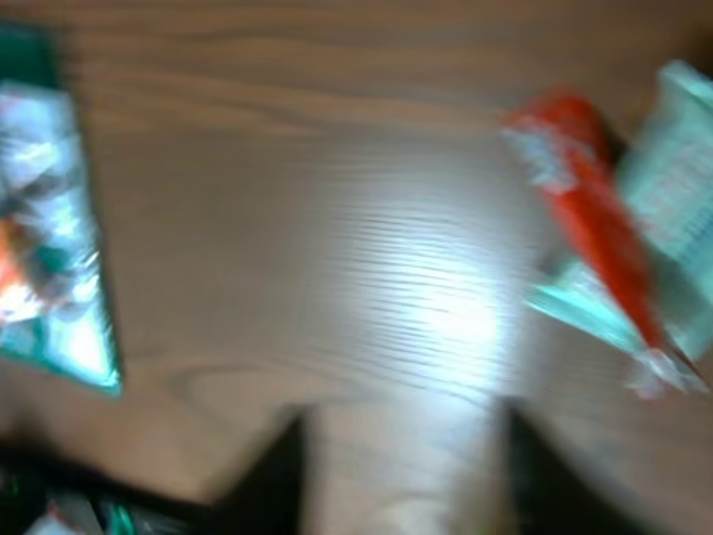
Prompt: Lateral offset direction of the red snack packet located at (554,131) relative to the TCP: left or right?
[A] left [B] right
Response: B

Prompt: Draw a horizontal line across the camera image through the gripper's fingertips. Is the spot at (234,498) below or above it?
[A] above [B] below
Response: B

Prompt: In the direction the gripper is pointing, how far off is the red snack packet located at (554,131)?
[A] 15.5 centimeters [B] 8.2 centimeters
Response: A

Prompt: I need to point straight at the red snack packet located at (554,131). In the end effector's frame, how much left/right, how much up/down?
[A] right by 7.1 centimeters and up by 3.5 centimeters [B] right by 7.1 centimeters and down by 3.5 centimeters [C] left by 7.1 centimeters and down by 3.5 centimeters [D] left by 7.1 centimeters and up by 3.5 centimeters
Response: A

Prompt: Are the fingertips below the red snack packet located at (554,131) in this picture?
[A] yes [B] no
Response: A

